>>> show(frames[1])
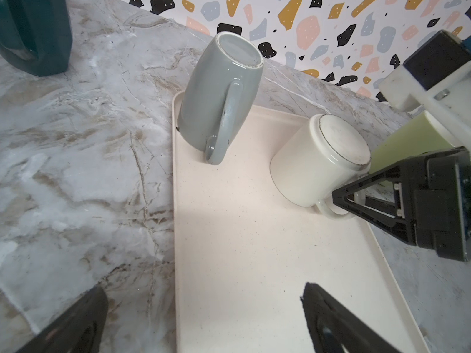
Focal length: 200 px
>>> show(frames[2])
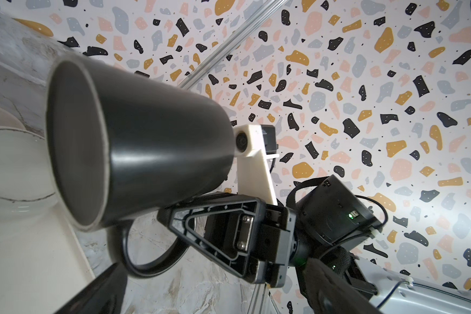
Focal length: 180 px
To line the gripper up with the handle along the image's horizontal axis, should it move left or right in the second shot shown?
left
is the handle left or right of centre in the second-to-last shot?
right
